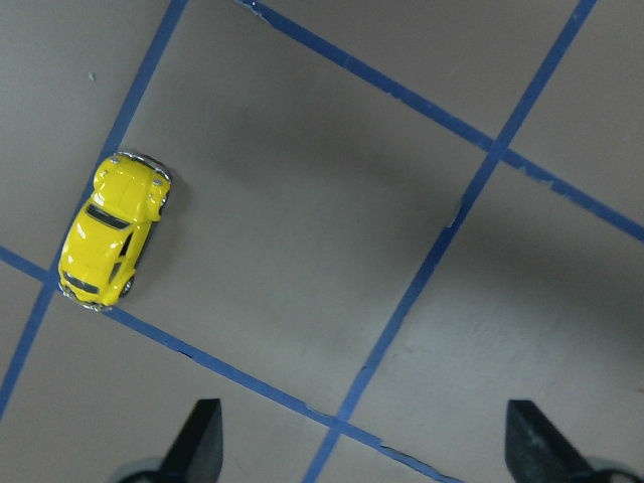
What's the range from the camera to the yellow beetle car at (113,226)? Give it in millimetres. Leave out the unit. 303
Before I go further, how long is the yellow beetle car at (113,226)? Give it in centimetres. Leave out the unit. 11
